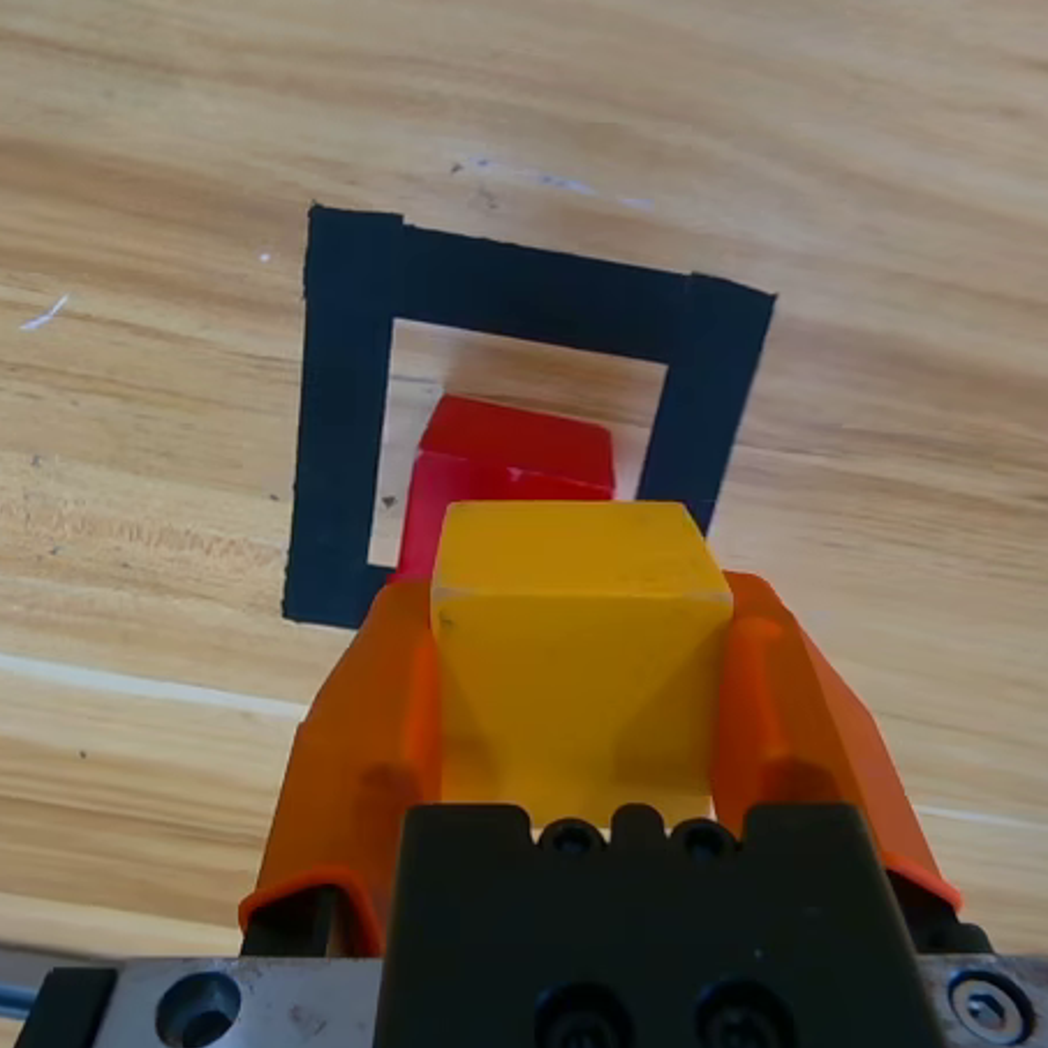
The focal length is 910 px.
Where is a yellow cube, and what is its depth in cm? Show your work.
Pixel: (577, 611)
Endpoints: (440, 663), (720, 663)
Size in pixels = 720 - 440 = 280 px
Physical size ≈ 3.9 cm
Depth = focal length * physical size / size in pixels = 910 * 3.9 / 280 = 12.7 cm
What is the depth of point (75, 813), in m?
0.269
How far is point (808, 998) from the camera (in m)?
0.066
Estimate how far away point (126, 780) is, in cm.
26.3
